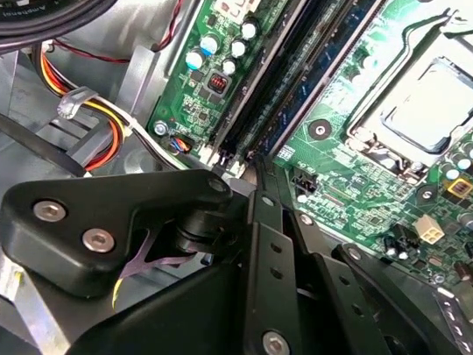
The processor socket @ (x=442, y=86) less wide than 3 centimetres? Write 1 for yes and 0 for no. 0
